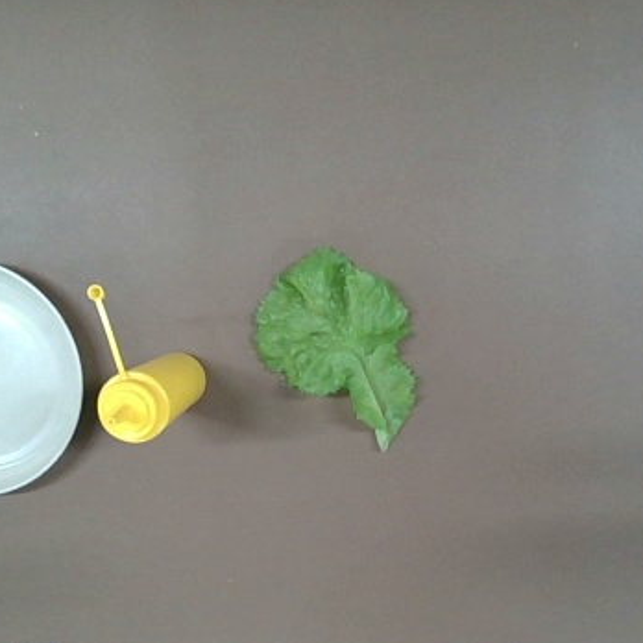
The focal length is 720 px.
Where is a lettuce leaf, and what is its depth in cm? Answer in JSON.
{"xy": [329, 322], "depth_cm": 57.7}
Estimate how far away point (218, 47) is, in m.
0.56
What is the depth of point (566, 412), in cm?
60.1
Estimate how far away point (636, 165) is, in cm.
56.7
